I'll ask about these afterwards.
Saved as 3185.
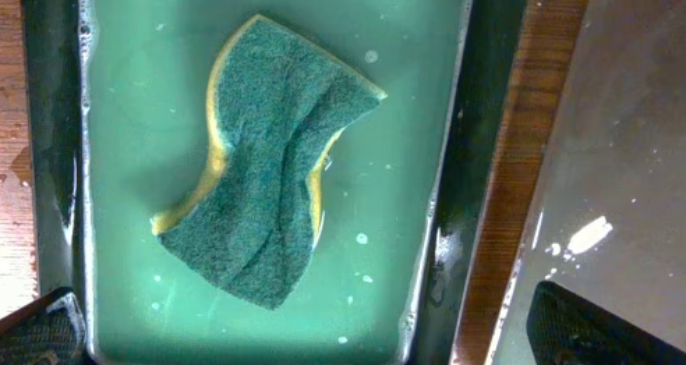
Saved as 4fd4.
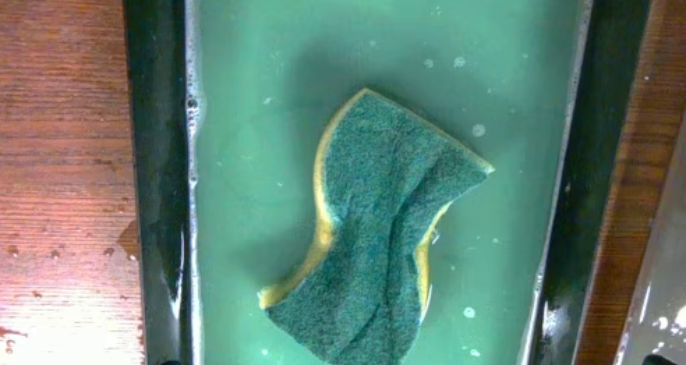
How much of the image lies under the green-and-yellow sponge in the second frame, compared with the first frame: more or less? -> less
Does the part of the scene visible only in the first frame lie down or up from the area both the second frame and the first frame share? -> down
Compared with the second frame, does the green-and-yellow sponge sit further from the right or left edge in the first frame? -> right
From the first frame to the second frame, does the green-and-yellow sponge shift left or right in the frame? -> right
